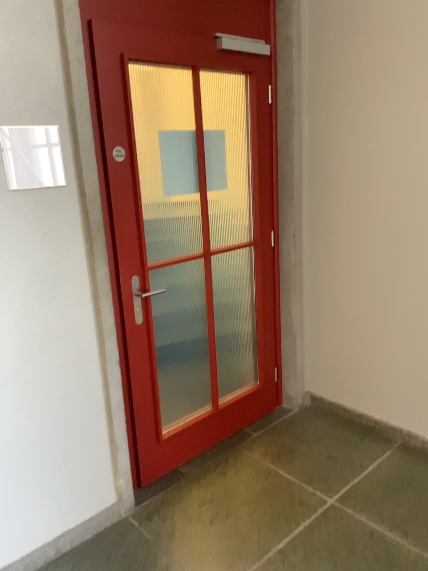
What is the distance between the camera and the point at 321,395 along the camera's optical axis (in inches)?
118

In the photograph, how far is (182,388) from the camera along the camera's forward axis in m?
2.48

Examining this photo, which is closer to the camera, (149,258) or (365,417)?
(149,258)

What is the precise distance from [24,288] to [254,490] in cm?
144

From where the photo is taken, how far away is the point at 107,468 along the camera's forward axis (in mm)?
2123

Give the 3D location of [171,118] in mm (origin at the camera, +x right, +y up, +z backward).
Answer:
(-192, 744, -2186)

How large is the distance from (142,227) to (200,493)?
1.30 meters

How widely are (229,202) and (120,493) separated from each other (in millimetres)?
1522

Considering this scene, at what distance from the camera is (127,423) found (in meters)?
2.12

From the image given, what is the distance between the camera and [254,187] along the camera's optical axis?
259 cm

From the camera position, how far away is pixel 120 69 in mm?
1930

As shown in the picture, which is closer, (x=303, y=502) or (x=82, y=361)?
(x=82, y=361)

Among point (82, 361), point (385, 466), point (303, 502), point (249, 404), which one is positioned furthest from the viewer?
point (249, 404)

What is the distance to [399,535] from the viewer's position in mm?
1972

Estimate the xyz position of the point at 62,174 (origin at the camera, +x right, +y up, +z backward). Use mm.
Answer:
(-565, 394, -1771)

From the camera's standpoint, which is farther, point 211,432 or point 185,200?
point 211,432

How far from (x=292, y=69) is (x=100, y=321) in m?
1.67

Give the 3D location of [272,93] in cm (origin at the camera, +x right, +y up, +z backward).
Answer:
(31, 99, -252)

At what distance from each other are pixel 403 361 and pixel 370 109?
4.35 ft

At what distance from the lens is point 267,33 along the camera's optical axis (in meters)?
2.49

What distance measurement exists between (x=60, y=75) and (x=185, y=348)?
4.57ft

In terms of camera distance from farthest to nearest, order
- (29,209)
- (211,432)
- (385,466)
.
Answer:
(211,432), (385,466), (29,209)

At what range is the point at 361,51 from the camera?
236cm
